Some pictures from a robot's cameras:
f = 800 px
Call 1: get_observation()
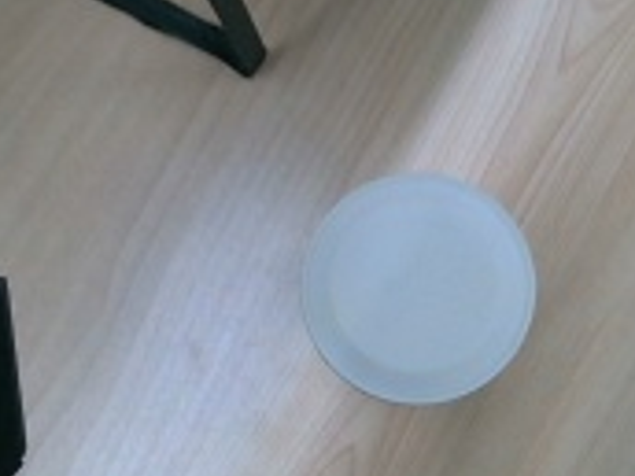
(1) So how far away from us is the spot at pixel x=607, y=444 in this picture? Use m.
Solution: 0.363m
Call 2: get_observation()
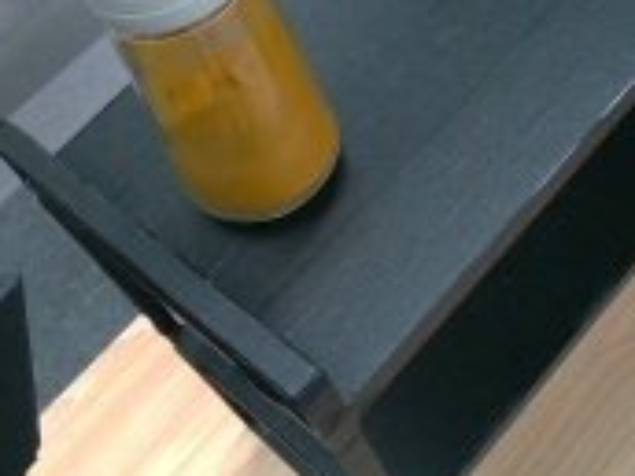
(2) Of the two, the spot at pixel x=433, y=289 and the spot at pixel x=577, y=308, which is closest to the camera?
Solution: the spot at pixel x=433, y=289
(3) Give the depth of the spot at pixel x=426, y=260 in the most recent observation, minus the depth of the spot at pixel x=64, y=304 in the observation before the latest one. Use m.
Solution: -0.064m
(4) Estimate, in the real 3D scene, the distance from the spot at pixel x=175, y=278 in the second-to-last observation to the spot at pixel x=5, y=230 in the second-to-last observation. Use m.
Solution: 0.096m
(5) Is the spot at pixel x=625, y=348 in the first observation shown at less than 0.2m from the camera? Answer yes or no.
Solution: no
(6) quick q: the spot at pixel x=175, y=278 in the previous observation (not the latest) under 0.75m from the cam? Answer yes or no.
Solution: yes
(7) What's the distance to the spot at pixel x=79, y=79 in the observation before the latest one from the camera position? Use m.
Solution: 0.420m
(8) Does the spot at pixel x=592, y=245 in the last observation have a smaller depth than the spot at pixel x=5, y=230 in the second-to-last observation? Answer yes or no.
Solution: no
